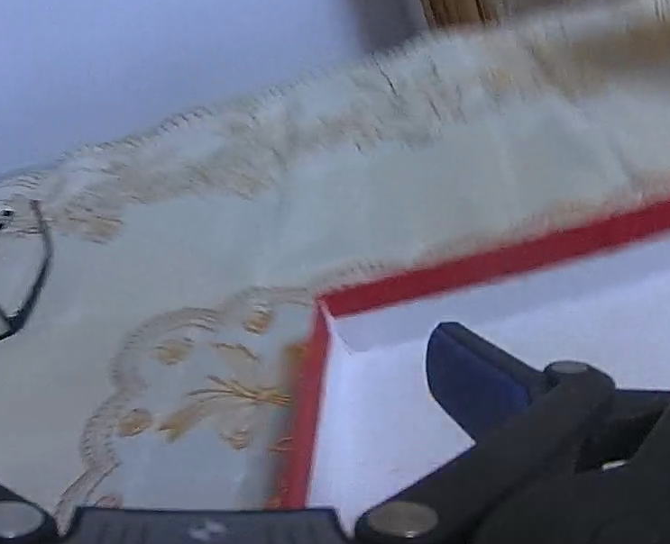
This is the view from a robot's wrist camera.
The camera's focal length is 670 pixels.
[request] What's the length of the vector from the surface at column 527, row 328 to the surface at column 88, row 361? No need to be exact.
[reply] 229 mm or so.
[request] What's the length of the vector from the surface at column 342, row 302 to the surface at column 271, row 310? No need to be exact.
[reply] 66 mm or so.
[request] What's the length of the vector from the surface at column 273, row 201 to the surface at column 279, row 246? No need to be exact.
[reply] 54 mm or so.
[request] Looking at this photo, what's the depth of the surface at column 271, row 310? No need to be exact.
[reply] 344 mm or so.
